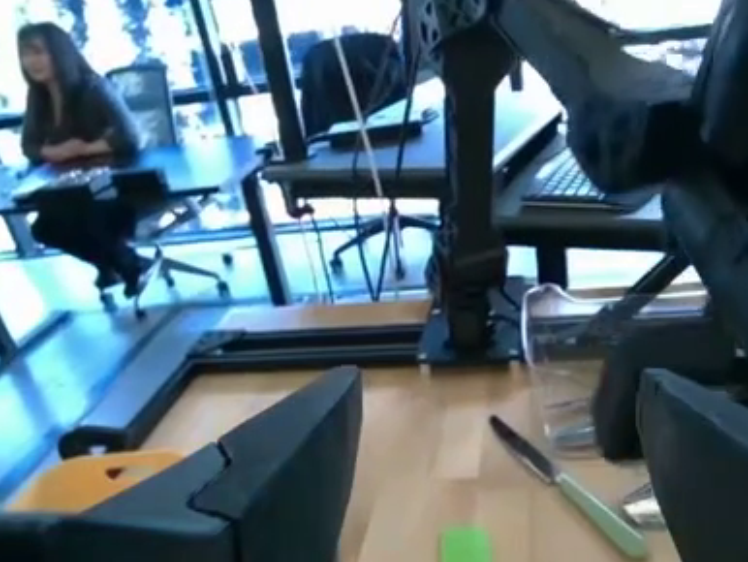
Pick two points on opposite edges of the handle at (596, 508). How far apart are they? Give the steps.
True span ≈ 10.2 cm
Edge pixels: (561, 473), (645, 556)
Span in the image = √((645 - 561)² + (556 - 473)²) = 118 px
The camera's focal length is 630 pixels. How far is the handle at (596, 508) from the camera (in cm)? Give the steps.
Depth = focal length · true span / span in the image = 630 · 10.2 / 118 = 54.5 cm
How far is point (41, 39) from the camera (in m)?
2.337
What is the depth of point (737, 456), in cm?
7.6
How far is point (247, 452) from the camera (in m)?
0.072
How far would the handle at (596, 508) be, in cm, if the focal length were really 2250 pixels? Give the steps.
Depth = focal length · true span / span in the image = 2250 · 10.2 / 118 = 194.5 cm
